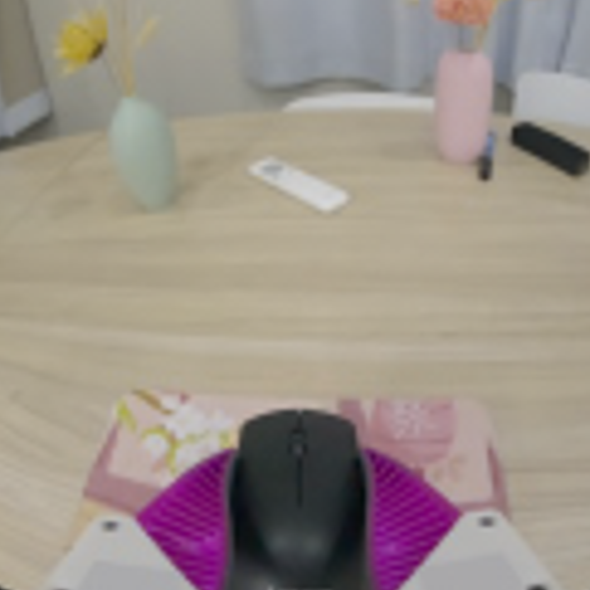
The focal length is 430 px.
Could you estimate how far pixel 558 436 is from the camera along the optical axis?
231 millimetres

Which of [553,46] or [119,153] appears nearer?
[119,153]

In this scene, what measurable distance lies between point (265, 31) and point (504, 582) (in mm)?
1078

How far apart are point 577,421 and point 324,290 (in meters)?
0.225

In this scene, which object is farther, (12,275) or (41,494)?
(12,275)

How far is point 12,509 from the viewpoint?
0.217m

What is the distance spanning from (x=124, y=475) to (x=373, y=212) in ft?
1.108

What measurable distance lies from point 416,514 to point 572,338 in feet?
0.868

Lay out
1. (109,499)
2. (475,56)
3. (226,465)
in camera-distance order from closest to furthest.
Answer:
(226,465)
(109,499)
(475,56)

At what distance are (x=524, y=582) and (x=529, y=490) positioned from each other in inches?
7.10

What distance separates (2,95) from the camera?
34.72 inches

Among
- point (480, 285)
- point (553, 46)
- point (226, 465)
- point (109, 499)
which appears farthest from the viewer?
point (553, 46)

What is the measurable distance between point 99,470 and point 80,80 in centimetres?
120.5

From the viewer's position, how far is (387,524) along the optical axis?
0.329ft

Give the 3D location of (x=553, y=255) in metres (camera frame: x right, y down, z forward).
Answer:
(0.252, -0.038, 0.361)

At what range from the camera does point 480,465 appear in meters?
0.225

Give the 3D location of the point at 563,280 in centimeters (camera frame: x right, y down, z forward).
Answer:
(24.5, -1.3, 33.5)

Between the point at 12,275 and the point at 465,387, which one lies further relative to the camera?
the point at 12,275

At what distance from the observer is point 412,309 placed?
328 millimetres

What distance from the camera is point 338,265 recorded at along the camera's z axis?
1.232ft

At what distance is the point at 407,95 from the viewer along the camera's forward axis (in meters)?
0.923

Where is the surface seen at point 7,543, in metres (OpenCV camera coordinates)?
(-0.195, 0.168, 0.197)

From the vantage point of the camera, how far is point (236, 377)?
0.970ft
